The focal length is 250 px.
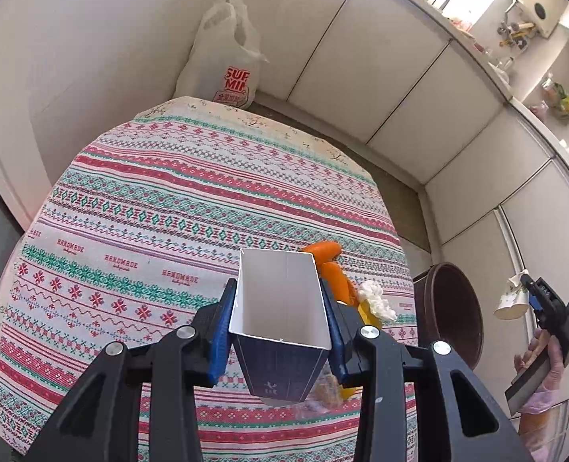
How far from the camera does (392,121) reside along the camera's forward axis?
919mm

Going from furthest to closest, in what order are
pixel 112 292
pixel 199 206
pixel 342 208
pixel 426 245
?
pixel 426 245
pixel 342 208
pixel 199 206
pixel 112 292

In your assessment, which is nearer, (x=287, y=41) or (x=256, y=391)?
(x=256, y=391)

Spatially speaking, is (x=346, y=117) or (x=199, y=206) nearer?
(x=199, y=206)

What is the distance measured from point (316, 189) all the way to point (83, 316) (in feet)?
1.335

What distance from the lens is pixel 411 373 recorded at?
0.063m

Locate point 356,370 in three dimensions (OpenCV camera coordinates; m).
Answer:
(0.022, 0.043, 0.064)

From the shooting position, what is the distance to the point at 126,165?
295 mm

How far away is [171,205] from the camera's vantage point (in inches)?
11.78

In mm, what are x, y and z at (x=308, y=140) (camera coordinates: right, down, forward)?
(54, -198, 515)

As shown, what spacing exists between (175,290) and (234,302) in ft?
0.612

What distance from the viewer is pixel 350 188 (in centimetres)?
48.8

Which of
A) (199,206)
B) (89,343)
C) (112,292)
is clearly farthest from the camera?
(199,206)

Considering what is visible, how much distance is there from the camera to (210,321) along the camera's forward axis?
0.275 feet

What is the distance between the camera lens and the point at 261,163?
1.348 ft

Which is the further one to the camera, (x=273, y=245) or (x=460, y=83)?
(x=460, y=83)

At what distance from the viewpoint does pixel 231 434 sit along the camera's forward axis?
0.188 m

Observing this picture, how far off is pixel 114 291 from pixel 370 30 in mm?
1024

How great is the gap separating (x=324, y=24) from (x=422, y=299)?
915 millimetres

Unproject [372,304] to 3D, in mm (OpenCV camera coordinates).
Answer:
(118, 99, 305)

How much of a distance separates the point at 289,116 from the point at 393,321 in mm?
953

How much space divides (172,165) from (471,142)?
1.230m

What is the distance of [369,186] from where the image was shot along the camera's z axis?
527 mm
